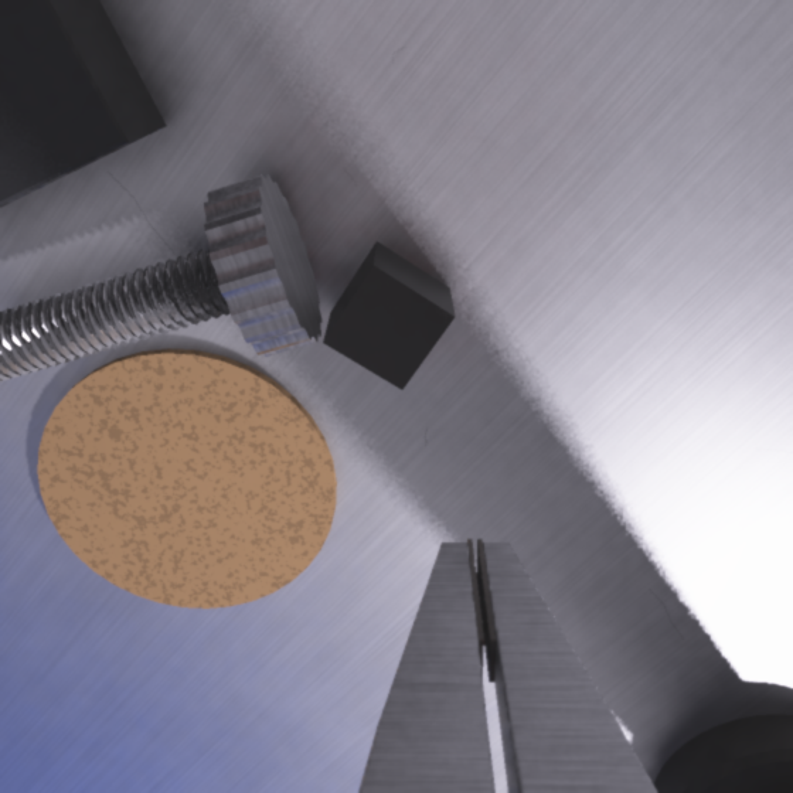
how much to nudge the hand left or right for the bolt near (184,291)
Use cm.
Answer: left 7.4
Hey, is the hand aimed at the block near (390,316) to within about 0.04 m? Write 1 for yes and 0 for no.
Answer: 1
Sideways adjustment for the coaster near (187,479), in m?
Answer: left 0.089
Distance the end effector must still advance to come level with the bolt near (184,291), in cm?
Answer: 8.9
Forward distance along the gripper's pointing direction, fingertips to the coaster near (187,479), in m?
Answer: 0.119
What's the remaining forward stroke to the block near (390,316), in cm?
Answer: 9.5
